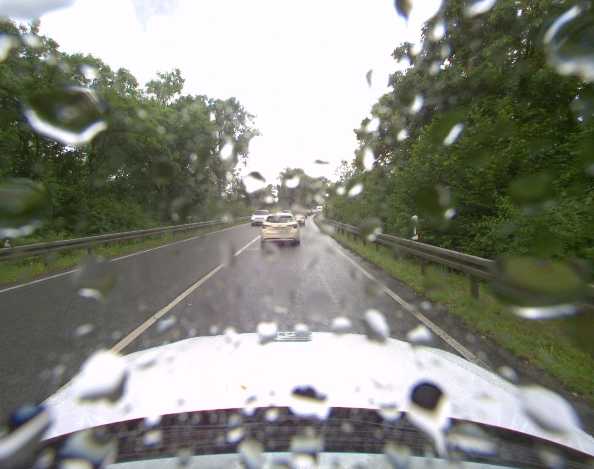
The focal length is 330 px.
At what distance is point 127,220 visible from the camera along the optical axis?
58.7 feet

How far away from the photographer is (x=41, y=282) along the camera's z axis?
277 inches

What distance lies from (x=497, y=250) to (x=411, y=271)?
2013mm

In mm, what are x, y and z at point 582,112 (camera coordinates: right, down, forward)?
(8437, -3604, 9825)

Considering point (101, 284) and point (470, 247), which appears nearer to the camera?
point (101, 284)

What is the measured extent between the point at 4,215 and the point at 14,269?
3.60m

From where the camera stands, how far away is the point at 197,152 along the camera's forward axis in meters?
25.2

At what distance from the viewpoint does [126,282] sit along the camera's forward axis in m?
6.99

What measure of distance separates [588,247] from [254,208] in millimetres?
64885

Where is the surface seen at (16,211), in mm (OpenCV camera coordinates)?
(-9954, -795, 10998)

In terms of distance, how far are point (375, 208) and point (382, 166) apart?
7.59 metres

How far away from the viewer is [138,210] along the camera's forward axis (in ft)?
59.7

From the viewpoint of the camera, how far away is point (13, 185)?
1218 centimetres

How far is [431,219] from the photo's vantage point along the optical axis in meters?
9.07

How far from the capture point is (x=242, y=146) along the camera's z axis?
187 ft

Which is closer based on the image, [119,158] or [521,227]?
[521,227]

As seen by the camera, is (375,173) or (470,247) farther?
(375,173)

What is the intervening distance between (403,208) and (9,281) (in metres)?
10.9

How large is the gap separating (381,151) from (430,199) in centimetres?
1051

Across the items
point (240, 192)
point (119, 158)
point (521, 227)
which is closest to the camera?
point (521, 227)

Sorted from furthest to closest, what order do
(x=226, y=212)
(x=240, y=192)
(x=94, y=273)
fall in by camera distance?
(x=240, y=192)
(x=226, y=212)
(x=94, y=273)

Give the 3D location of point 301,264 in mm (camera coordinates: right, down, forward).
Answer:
(102, 812, 9265)

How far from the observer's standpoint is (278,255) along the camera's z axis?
11185mm
